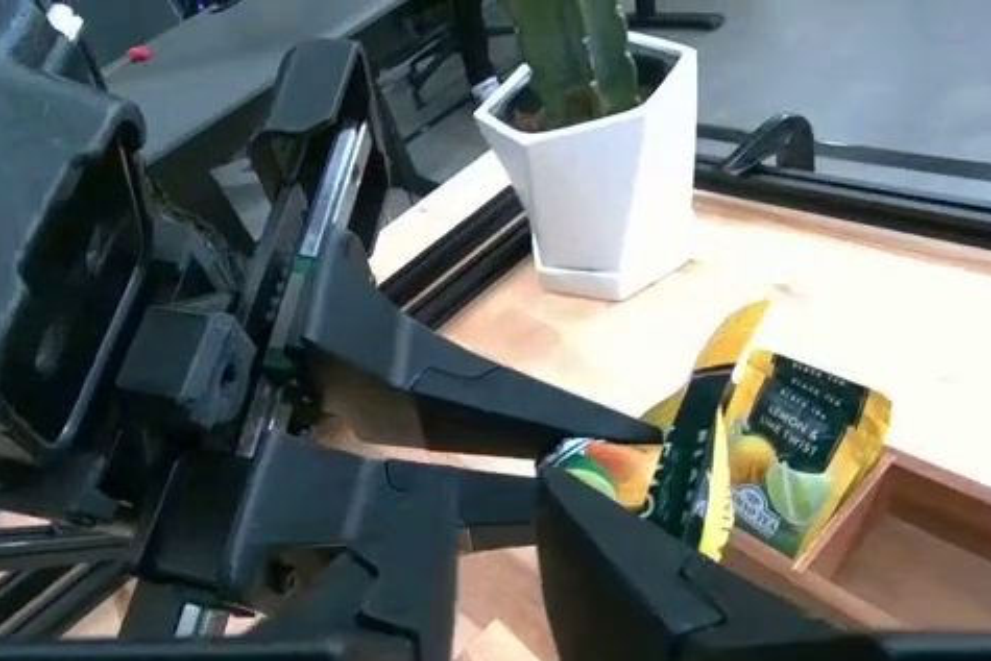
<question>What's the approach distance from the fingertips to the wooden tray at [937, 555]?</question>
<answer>15 centimeters more.</answer>
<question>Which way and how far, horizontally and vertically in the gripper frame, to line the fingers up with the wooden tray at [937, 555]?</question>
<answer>Move 21 centimeters right and 12 centimeters down.</answer>
